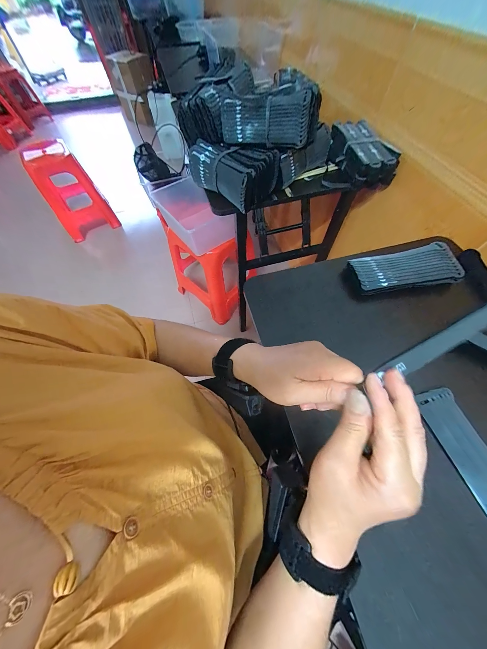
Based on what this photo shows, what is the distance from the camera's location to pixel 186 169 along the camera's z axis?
111.2 centimetres

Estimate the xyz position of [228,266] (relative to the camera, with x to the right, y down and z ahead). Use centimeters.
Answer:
(-10.4, -39.6, 145.6)

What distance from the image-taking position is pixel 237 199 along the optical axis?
51.4cm

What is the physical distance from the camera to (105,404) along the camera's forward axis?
0.185m

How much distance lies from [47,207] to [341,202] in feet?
7.331

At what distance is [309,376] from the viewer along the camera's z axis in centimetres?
20.8

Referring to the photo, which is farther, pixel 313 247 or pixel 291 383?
pixel 313 247

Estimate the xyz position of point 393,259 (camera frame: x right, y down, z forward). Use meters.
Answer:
(0.298, -0.129, 0.424)

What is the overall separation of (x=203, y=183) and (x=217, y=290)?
0.517 meters

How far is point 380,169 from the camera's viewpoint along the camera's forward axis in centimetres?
53.2

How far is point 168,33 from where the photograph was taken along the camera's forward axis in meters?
1.078

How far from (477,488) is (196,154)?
2.608ft

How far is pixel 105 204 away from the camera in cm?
135.7

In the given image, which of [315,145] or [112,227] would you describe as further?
[112,227]

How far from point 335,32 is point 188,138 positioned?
0.948 metres

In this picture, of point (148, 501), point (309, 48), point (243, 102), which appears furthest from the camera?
point (309, 48)

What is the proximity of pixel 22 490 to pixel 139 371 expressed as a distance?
0.434ft

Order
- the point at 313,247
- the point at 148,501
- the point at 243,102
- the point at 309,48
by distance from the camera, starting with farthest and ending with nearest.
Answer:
the point at 309,48, the point at 313,247, the point at 243,102, the point at 148,501

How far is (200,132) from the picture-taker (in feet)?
1.688

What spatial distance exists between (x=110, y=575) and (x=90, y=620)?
0.060 feet

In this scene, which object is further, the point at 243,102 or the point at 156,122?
the point at 156,122

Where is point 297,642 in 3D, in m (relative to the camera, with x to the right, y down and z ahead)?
(0.045, 0.266, 0.179)

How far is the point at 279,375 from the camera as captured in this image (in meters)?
0.220
